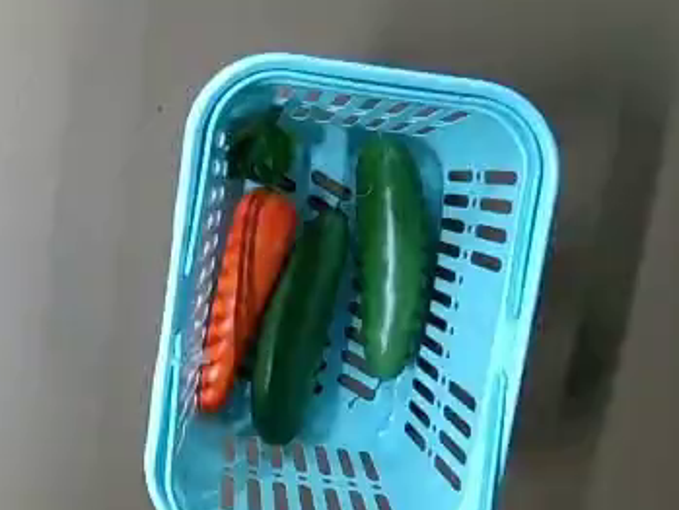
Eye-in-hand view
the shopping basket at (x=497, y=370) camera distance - 17 in.
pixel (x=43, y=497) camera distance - 22 in.
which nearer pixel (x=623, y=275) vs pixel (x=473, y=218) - Pixel (x=473, y=218).
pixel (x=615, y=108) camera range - 23 in.
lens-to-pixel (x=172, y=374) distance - 16 in.
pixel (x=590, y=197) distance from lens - 23 in.
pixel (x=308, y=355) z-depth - 21 in.
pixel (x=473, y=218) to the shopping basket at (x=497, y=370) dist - 4 in.
